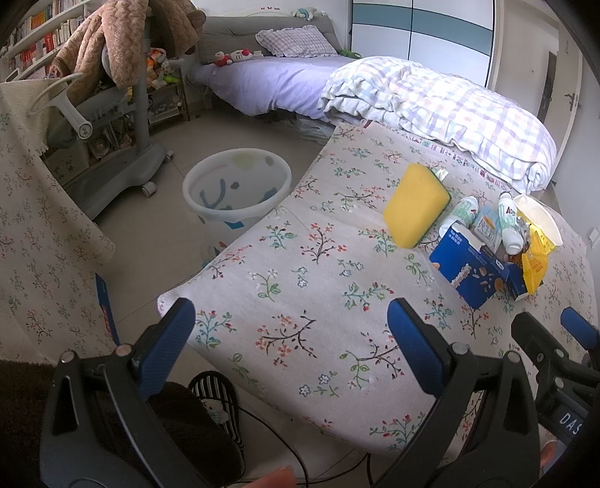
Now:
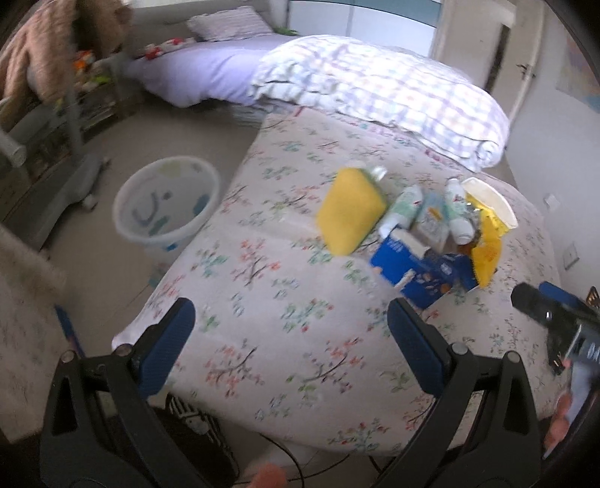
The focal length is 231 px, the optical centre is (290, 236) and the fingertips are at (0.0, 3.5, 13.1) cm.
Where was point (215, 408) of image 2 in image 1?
[256, 379]
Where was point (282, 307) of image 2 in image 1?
[345, 285]
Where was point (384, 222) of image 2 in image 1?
[443, 222]
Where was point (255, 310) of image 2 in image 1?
[319, 284]
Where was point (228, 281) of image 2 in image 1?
[296, 255]
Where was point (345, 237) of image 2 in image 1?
[408, 230]
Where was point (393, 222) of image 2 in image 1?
[452, 224]
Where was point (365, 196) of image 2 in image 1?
[431, 188]
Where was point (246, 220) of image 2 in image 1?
[317, 206]
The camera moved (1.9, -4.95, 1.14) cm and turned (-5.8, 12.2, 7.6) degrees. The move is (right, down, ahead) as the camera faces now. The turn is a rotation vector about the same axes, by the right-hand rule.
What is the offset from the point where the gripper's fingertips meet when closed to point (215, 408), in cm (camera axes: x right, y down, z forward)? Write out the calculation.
In image 1: (256, 379)
Lens distortion: too large to triangulate
Depth by eye ≈ 15.6 cm
Right of the camera ≈ -6.8 cm
Down from the camera ≈ 15.5 cm
From the fingertips = (right, down, depth) - fingertips = (-6.8, 15.5, 15.6) - (0.0, 3.5, 13.1) = (-6.8, 12.0, 2.5) cm
Would closing now pinch that exact spot? no
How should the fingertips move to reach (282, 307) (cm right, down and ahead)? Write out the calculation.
In image 1: (345, 285)
Lens distortion: small
Without the rotation = (345, 285) rotated by (5.8, -12.2, -7.6) degrees = (299, 256)
Disparity in y = 256 - 307 = -51 px
Pixels from centre = 256 - 236 = 20 px
Depth = (focal length × move down - pixels from centre × move ahead) / disparity = (231 × (-4.95) - 20 × 1.14) / (-51) = (-1143.45 - 22.8) / (-51) = -1166.25 / (-51) = 22.9 cm
Right of the camera ≈ -0.8 cm
Down from the camera ≈ 7.3 cm
From the fingertips = (right, down, depth) - fingertips = (-0.8, 7.3, 22.9) - (0.0, 3.5, 13.1) = (-0.8, 3.8, 9.8) cm
Would closing now pinch that exact spot? no
